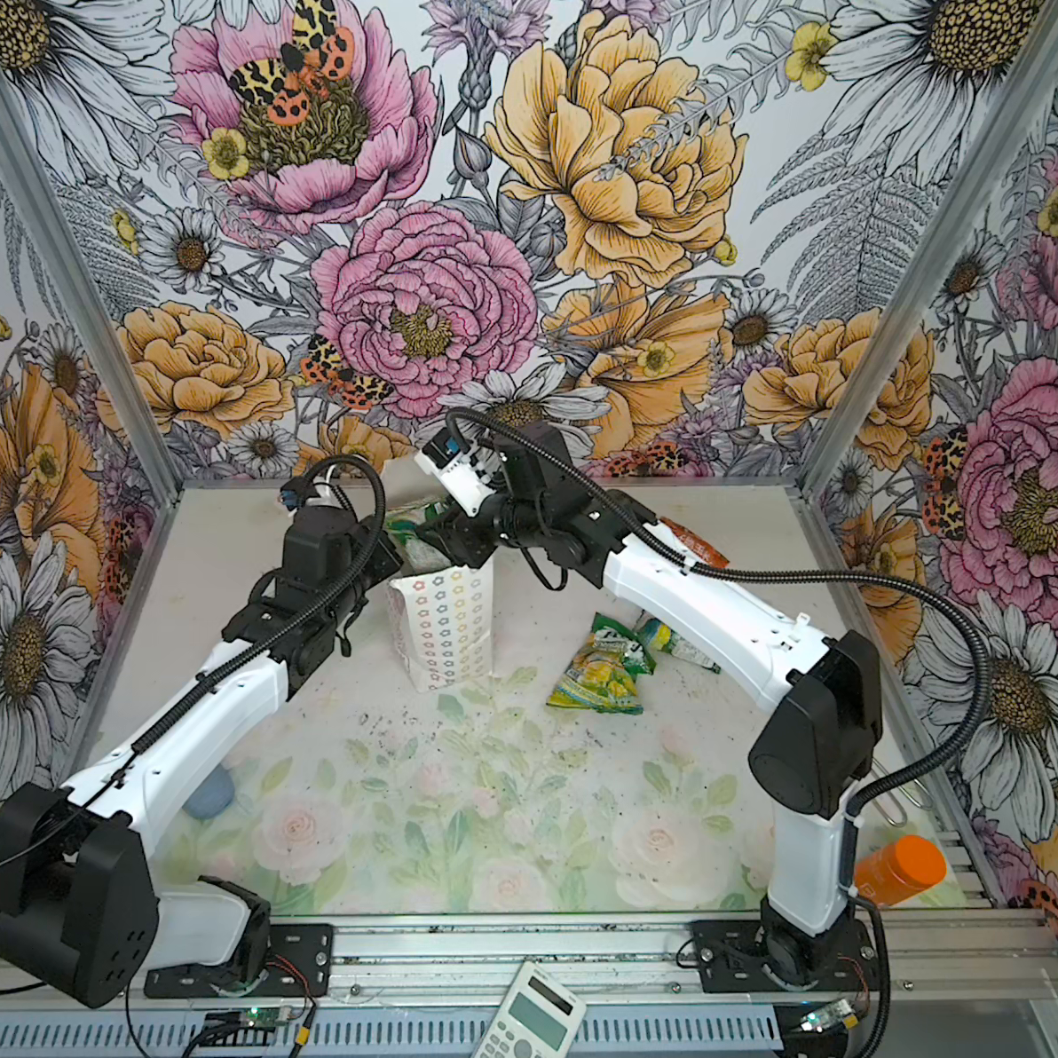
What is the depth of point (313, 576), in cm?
61.3
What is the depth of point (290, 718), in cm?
94.2
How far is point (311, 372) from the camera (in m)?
1.095
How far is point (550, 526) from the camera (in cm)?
63.9
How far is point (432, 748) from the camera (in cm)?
92.0
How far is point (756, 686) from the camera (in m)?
0.521
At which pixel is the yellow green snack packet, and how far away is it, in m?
(608, 673), 0.927 m
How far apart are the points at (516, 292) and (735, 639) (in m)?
0.665
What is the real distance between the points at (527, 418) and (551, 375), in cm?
9.4
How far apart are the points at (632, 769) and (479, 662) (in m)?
0.248
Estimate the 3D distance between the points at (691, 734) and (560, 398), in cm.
56.9
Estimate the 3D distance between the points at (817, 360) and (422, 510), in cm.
72.5
